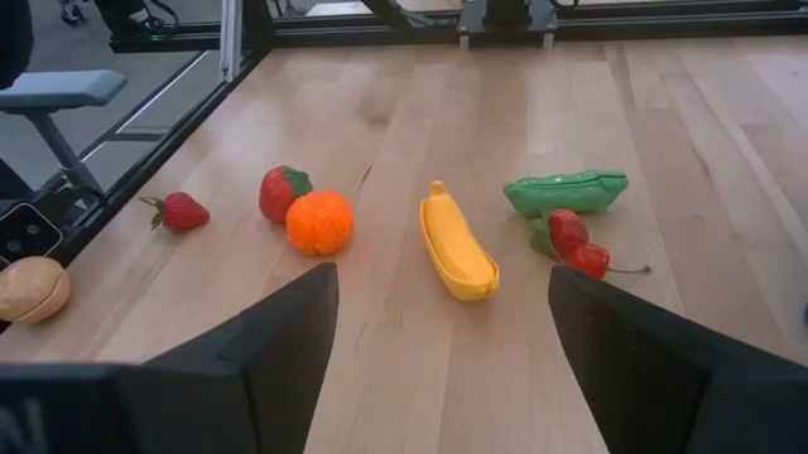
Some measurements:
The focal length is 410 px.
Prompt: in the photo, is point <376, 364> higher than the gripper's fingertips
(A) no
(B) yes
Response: A

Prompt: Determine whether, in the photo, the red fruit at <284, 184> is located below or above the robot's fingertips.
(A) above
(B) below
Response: A

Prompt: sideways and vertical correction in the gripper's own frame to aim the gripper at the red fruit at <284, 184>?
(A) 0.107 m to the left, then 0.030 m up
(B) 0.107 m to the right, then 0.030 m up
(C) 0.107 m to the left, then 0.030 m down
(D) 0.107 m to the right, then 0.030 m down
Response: C

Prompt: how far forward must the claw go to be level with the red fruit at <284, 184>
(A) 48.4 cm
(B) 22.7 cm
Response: B

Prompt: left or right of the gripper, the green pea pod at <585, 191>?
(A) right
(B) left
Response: A

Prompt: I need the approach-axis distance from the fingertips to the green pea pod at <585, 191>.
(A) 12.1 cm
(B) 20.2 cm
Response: B

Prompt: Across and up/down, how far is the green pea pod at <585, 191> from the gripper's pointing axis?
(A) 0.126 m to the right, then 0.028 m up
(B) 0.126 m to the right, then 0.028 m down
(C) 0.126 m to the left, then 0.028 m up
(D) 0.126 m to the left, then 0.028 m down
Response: B

